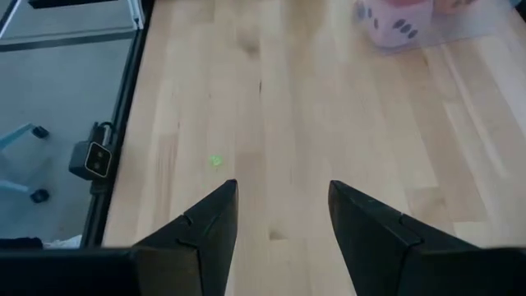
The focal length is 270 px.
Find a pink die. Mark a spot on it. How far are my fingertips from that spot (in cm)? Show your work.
Where the fingertips would meet: pixel (287, 191), depth ≈ 10.9 cm
Pink die: pixel (395, 23), depth ≈ 42.3 cm
Forward = object depth − fingertip depth = 42.3 − 10.9 = 31.4 cm
Right of the fingertips ≈ 20.4 cm
Down from the fingertips ≈ -21.5 cm
Straight-line distance = √(forward² + right² + down²) = √(31.4² + 20.4² + (-21.5)²) = 43.2 cm
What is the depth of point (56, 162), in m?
1.414
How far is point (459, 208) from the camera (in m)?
0.345
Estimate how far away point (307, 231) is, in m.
0.350
